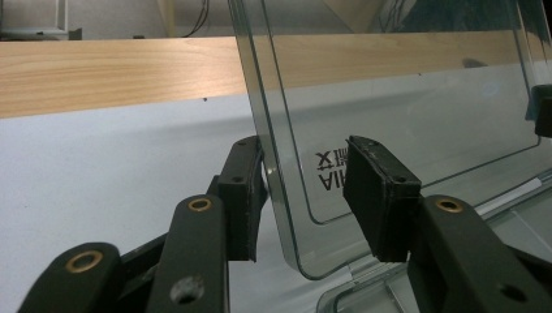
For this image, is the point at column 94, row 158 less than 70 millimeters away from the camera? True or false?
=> False
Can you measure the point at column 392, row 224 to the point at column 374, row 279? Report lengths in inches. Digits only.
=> 2.5
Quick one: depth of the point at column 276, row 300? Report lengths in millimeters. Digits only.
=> 119
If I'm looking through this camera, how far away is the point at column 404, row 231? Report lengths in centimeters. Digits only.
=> 7.6
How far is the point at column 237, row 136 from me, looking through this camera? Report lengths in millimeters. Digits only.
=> 168
